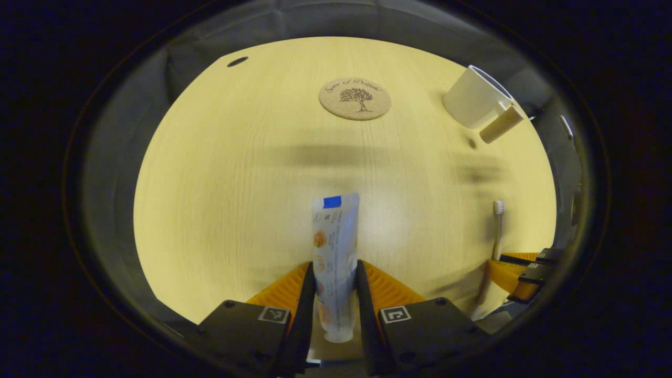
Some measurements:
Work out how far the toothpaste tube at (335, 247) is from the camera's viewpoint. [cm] Somewhere near 11.2cm.
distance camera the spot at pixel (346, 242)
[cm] 11.4cm.
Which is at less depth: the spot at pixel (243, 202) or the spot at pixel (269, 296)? The closer one is the spot at pixel (269, 296).
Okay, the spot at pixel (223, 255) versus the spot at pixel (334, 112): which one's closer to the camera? The spot at pixel (223, 255) is closer to the camera.
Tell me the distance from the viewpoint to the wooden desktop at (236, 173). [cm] The depth is 17.0cm.
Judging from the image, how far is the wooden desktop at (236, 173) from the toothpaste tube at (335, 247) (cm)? Roughly 14.6cm in a straight line.
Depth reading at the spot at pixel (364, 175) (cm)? Looks like 17.2cm.
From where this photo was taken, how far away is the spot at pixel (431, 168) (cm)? Around 17.5cm.
